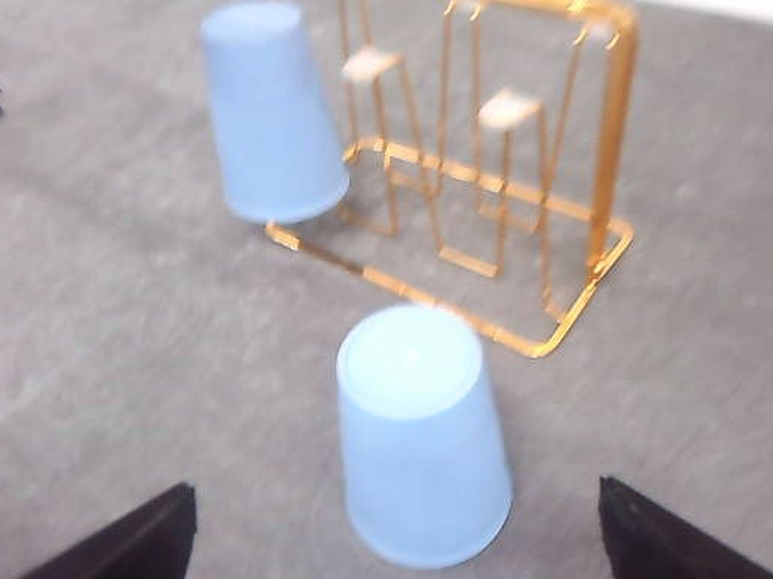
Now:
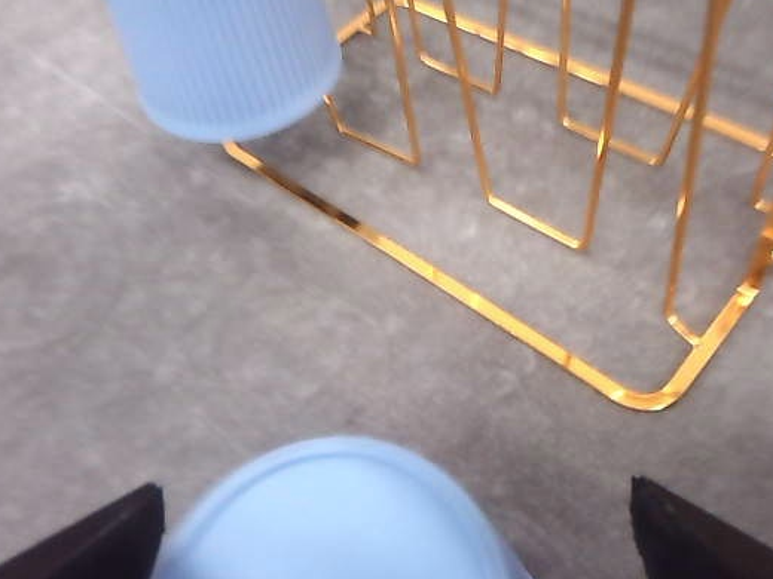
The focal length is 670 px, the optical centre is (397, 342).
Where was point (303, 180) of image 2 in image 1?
[323, 246]
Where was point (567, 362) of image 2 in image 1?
[493, 334]
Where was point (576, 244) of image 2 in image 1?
[492, 272]
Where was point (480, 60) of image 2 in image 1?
[428, 176]
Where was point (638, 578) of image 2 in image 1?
on the gripper
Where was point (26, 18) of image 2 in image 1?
[103, 151]
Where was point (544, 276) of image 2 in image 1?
[476, 293]
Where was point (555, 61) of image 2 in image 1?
[472, 179]
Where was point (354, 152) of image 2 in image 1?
[353, 230]
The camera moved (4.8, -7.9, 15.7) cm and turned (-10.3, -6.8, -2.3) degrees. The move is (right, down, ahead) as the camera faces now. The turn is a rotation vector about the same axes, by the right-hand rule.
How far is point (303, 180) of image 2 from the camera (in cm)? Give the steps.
Match in image 1: (323, 246)
Lens distortion: small
With the camera's turn undone = (323, 246) rotated by (10.3, 6.8, 2.3) degrees = (408, 118)
Parallax in x = 408 - 303 = 105 px
Pixels from centre = 408 - 397 = 11 px
Depth = (focal length * move right - pixels from centre * move ahead) / parallax = (670 * 4.8 - 11 * 15.7) / 105 = (3216 - 172.7) / 105 = 3043.3 / 105 = 29.0 cm
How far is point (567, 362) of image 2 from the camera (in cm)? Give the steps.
Match in image 1: (493, 334)
Lens distortion: small
With the camera's turn undone = (493, 334) rotated by (10.3, 6.8, 2.3) degrees = (581, 216)
Parallax in y = 216 - 362 = -146 px
Pixels from centre = 216 - 342 = -126 px
Depth = (focal length * move down - pixels from centre * move ahead) / parallax = (670 * (-7.9) - (-126) * 15.7) / (-146) = (-5293 - (-1978.2)) / (-146) = -3314.8 / (-146) = 22.7 cm
